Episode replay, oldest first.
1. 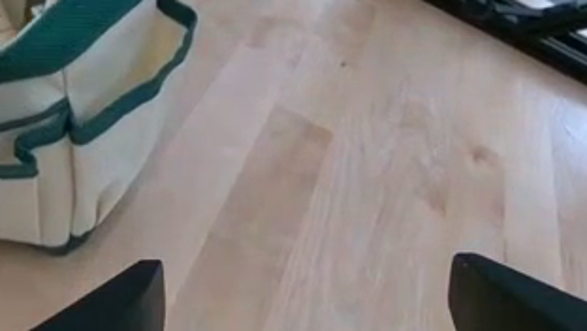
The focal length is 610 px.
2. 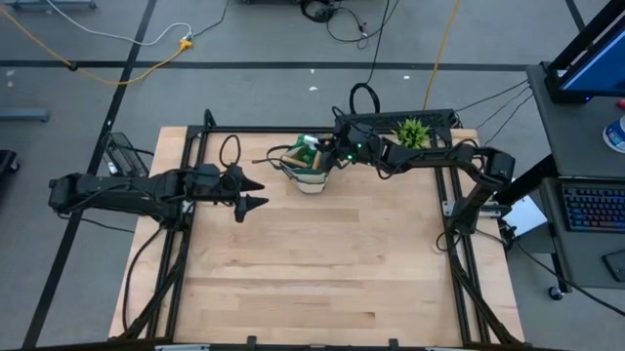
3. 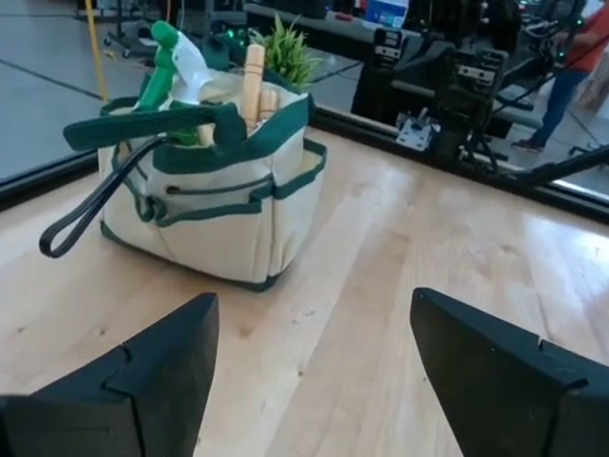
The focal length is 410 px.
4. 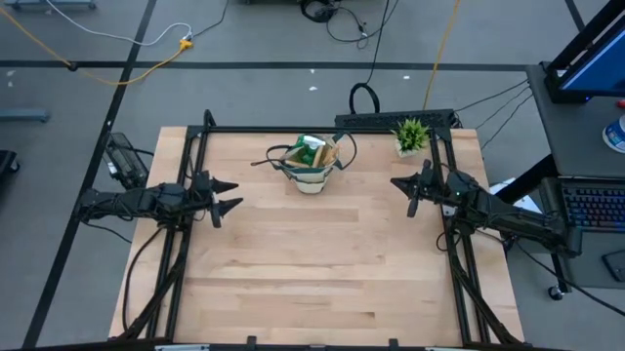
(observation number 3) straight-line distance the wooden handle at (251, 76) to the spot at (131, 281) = 0.204 m.
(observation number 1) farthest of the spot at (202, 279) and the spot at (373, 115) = The spot at (373, 115).
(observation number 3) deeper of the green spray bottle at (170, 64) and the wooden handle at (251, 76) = The wooden handle.
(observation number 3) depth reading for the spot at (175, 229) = 0.290 m.
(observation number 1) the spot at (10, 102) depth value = 0.194 m.
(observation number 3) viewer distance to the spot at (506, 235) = 0.557 m.
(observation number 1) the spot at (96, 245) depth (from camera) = 0.302 m.
